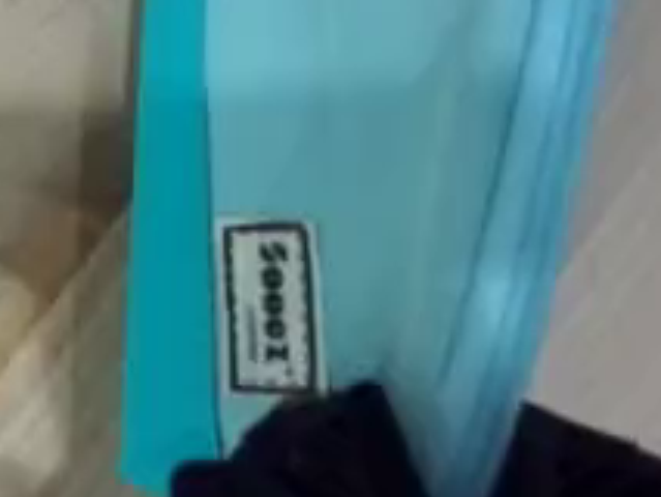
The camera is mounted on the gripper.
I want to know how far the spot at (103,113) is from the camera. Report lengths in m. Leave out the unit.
0.248
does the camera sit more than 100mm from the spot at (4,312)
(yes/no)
yes
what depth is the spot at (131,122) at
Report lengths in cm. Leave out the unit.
25.0
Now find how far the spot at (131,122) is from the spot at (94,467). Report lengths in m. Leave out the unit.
0.077
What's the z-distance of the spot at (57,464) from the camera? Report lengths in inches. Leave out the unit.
9.6
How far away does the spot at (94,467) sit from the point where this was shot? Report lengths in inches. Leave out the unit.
9.7
